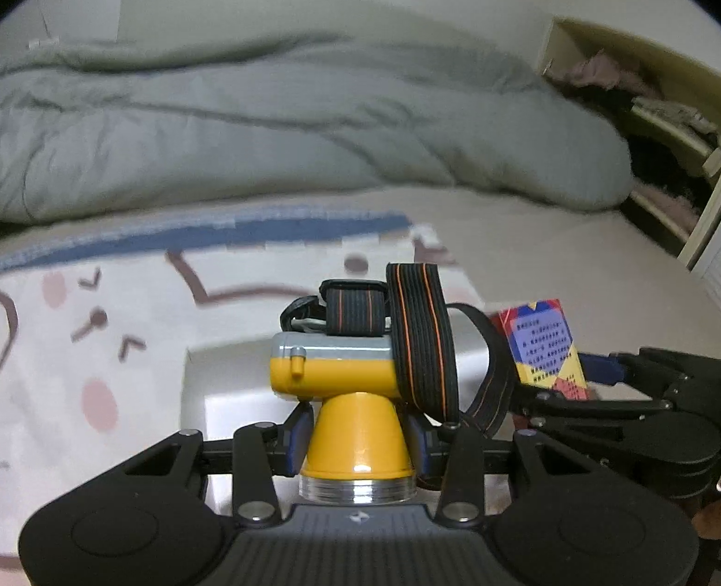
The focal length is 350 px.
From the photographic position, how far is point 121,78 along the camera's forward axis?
43.0 centimetres

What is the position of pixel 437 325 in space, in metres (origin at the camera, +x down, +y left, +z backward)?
(0.012, -0.028, -0.125)

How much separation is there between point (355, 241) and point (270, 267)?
0.330 feet

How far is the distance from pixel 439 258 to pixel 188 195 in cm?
33.6

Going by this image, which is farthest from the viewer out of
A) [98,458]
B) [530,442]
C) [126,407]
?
[126,407]

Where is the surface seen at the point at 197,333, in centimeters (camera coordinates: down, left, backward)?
(3.0, 12.7, -24.8)

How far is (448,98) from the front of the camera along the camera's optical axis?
0.589 meters

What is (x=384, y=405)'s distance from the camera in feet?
0.397

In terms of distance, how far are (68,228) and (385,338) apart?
48.5 cm

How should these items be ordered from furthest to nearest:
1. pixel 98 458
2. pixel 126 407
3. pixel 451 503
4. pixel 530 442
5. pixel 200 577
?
pixel 126 407 > pixel 98 458 > pixel 530 442 > pixel 451 503 > pixel 200 577

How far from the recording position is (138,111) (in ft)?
1.286

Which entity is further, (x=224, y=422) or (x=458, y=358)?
(x=458, y=358)

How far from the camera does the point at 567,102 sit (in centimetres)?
80.6

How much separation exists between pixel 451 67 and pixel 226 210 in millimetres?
701

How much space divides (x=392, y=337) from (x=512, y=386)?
0.260 ft

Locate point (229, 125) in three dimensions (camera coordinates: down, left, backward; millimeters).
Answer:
(-243, 183, -429)

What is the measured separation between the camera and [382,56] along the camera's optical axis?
67.7 centimetres

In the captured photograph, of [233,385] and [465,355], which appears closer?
[233,385]

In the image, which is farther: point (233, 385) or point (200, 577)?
point (233, 385)

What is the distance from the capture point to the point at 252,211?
41.5cm

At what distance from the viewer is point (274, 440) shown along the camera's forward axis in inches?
3.86

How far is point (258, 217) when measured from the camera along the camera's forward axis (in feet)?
1.300

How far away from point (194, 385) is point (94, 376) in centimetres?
10.0
